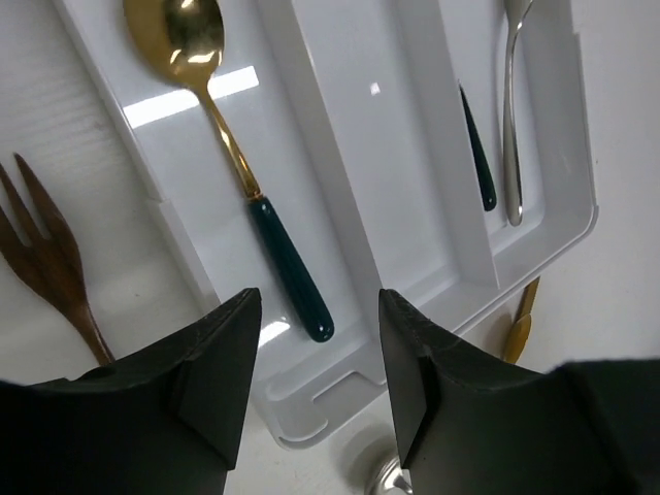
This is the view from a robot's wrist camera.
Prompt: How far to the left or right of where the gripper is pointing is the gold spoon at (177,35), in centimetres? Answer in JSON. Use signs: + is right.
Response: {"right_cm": -5.6}

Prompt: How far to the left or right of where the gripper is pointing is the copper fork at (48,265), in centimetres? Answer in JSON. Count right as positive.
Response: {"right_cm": -10.7}

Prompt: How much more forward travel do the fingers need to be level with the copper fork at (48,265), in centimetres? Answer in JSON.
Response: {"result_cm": 1.5}

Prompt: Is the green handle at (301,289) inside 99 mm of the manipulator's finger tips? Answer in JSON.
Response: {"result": true}

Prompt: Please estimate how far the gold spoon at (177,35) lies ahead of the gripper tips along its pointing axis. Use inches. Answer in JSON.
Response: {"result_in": 3.4}

